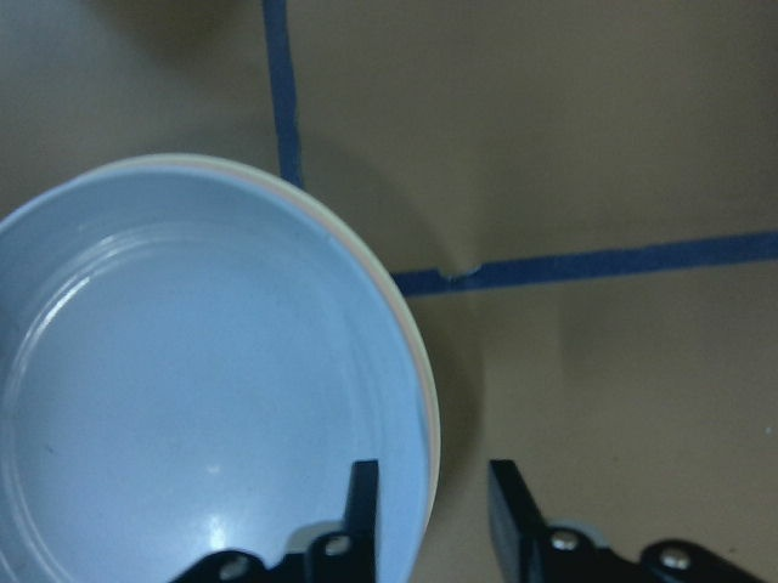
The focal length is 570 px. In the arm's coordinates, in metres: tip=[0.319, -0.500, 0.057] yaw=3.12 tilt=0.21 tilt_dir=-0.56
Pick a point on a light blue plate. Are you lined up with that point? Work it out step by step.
Light blue plate: at (209, 346)
Where the gripper would land: (450, 439)
Gap right in the picture ≈ -0.093 m
Gap up in the picture ≈ 0.038 m
Picture right, in the arm's axes = (cos(yaw), sin(yaw)) = (cos(3.12), sin(3.12)) = (-1.000, 0.022)
Picture up, in the arm's axes = (-sin(yaw), cos(yaw)) = (-0.022, -1.000)
Move = gap right × picture right + gap up × picture up = -0.093 × (-1.000, 0.022) + 0.038 × (-0.022, -1.000) = (0.092, -0.040) m
Target = tip + move = (0.319, -0.500) + (0.092, -0.040) = (0.411, -0.540) m
Distance to move = √(0.092² + (-0.040)²) = 0.100 m
Lined up (within 0.02 m)? 0.100 ≥ 0.02, so no
